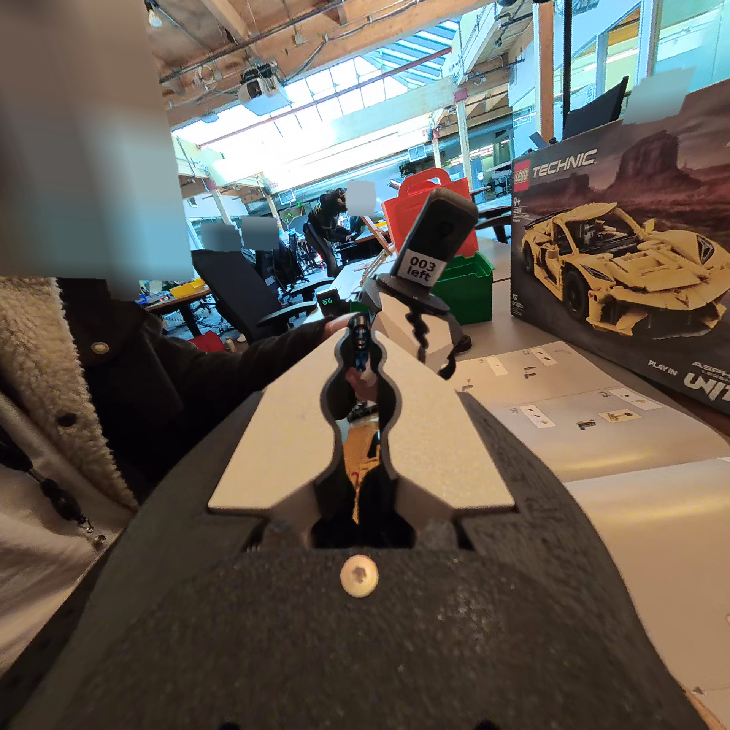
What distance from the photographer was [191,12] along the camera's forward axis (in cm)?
341.8

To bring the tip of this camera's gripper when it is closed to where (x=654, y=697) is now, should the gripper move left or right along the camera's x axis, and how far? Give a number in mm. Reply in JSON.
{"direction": "right", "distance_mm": 40}

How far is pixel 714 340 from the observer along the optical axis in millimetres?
270

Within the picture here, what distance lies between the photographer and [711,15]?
3.387 metres

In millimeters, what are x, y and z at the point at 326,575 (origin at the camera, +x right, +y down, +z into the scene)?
(-6, 34, 50)

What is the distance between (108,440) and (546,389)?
521 millimetres

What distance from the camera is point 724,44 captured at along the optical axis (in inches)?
129.85

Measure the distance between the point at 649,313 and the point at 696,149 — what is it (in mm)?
145

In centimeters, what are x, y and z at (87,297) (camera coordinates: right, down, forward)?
(-28.9, -7.0, 31.9)

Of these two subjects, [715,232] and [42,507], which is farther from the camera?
[42,507]

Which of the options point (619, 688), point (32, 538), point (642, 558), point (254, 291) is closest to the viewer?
point (619, 688)

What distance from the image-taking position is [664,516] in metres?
0.193

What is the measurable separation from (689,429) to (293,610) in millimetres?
352

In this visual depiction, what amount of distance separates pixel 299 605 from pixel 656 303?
41.9 cm

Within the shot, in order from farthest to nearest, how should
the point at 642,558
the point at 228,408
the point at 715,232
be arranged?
the point at 228,408
the point at 715,232
the point at 642,558

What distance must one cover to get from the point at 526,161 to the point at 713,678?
1.825ft

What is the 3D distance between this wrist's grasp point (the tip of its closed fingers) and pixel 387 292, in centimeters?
11.8

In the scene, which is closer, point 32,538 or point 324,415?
point 324,415

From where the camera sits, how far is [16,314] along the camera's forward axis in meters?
0.265

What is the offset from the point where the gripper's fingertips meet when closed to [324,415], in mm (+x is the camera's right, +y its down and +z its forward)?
(-11, 29, -65)

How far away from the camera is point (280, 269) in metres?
4.407

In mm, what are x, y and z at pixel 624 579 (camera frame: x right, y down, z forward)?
(153, 126, 180)

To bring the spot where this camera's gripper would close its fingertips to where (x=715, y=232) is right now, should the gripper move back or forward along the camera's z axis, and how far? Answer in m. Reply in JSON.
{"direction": "forward", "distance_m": 0.100}

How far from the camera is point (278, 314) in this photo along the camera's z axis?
43.67 inches

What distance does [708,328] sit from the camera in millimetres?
273

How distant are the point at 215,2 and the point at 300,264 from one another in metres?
2.719

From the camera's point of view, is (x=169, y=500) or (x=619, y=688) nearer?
(x=619, y=688)
